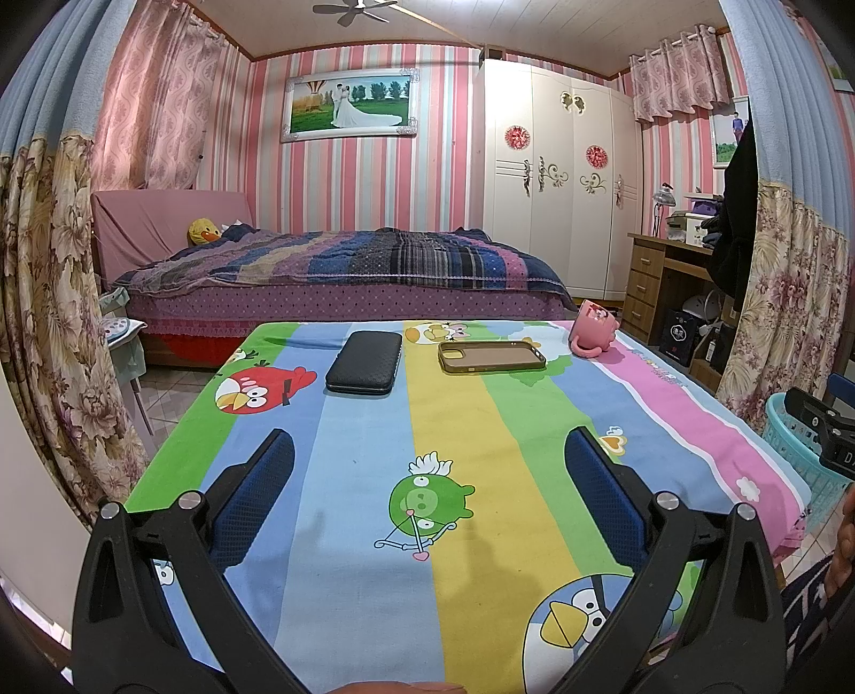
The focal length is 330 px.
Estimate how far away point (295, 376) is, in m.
0.405
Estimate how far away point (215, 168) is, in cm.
222.0
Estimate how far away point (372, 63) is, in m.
2.390
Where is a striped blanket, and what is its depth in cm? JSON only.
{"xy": [342, 262], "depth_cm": 123.5}
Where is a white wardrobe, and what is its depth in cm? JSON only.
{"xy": [556, 182], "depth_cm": 238.0}
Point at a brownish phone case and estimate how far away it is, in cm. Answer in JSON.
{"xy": [492, 356], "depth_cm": 47.2}
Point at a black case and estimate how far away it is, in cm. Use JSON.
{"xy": [365, 362], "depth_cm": 42.0}
